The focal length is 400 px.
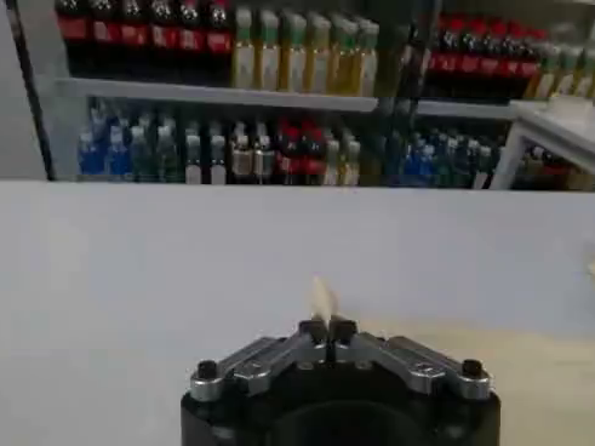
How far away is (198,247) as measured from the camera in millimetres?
355

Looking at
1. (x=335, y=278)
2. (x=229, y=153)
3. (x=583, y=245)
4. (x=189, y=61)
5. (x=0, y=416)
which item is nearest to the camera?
(x=0, y=416)

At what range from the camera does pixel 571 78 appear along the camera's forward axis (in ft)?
4.27

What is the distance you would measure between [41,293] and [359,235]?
272 millimetres

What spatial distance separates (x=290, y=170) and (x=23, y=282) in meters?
1.01

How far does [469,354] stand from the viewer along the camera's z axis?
28.0 centimetres

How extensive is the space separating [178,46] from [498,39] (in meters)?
0.96

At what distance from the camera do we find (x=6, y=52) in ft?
5.01

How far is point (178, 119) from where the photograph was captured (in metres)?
1.29

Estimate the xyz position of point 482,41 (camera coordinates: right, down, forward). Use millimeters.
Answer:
(571, -557, 1223)

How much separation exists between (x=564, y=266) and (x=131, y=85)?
3.463 ft

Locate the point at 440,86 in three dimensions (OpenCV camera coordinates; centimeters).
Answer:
(45.8, -43.6, 127.4)

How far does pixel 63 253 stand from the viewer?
327 millimetres

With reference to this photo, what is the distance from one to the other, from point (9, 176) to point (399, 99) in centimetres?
167.7

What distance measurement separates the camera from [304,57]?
1142 millimetres

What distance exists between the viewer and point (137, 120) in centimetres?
124.6

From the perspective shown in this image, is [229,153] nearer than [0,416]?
No

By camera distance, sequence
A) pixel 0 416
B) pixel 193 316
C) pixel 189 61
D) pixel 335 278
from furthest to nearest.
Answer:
pixel 189 61, pixel 335 278, pixel 193 316, pixel 0 416

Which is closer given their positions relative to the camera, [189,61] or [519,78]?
[189,61]

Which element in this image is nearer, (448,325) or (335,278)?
(448,325)

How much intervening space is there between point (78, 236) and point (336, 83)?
3.277 feet

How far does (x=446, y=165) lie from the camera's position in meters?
1.36

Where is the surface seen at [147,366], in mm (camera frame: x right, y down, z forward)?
(-92, 88, 243)
